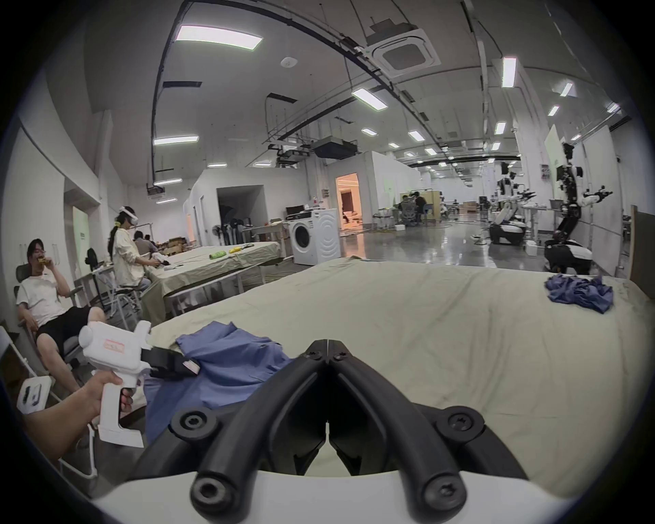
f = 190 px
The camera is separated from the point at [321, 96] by 522 cm.
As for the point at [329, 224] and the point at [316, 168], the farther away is the point at [316, 168].
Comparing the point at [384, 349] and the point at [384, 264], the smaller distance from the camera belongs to the point at [384, 349].
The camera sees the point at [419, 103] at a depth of 520 cm.
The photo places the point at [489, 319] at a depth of 37 cm.
